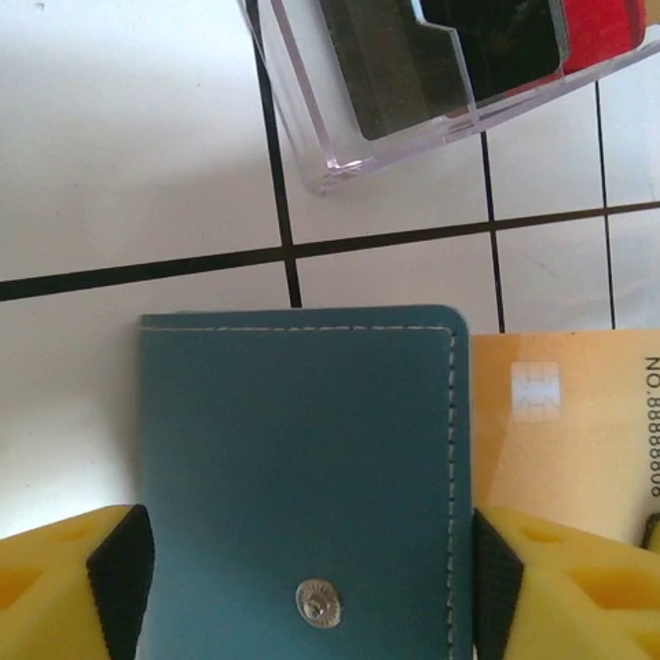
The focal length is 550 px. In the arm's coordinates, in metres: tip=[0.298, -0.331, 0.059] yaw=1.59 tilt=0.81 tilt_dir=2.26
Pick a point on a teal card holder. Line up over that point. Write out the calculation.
Teal card holder: at (301, 440)
Where the gripper would land: (306, 531)
Error right in the image ≈ -0.001 m
Error up in the image ≈ 0.016 m
Image right, in the arm's axes = (cos(yaw), sin(yaw)) = (cos(1.59), sin(1.59)) = (-0.019, 1.000)
Image up, in the arm's axes = (-sin(yaw), cos(yaw)) = (-1.000, -0.019)
Move = error right * image right + error up * image up = -0.001 * (-0.019, 1.000) + 0.016 * (-1.000, -0.019) = (-0.016, -0.001) m
New position = tip + move = (0.298, -0.331) + (-0.016, -0.001) = (0.282, -0.332) m
Length of the move = sqrt((-0.016)^2 + (-0.001)^2) = 0.016 m
Already lined up (within 0.02 m)? 0.016 < 0.02, so yes
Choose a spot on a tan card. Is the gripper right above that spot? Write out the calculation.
Tan card: at (576, 428)
Where the gripper would land: (306, 531)
Error right in the image ≈ 0.037 m
Error up in the image ≈ 0.017 m
Image right, in the arm's axes = (cos(yaw), sin(yaw)) = (cos(1.59), sin(1.59)) = (-0.019, 1.000)
Image up, in the arm's axes = (-sin(yaw), cos(yaw)) = (-1.000, -0.019)
Move = error right * image right + error up * image up = 0.037 * (-0.019, 1.000) + 0.017 * (-1.000, -0.019) = (-0.018, 0.037) m
New position = tip + move = (0.298, -0.331) + (-0.018, 0.037) = (0.280, -0.294) m
Length of the move = sqrt((-0.018)^2 + 0.037^2) = 0.041 m
Lined up (within 0.02 m)? 0.041 >= 0.02, so no
